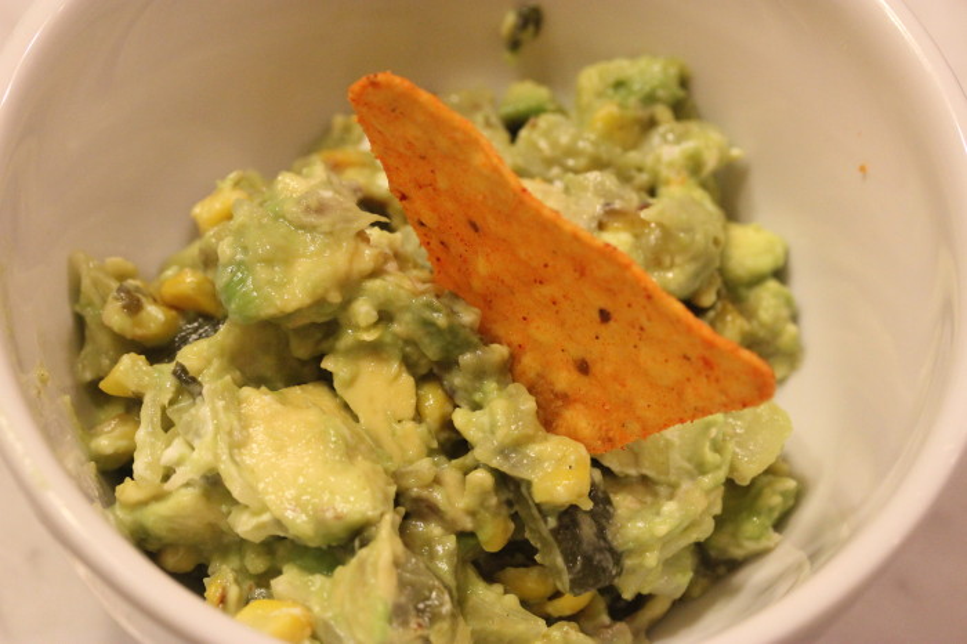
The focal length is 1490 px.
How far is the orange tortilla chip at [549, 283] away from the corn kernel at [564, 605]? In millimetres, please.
It comes to 38 millimetres.
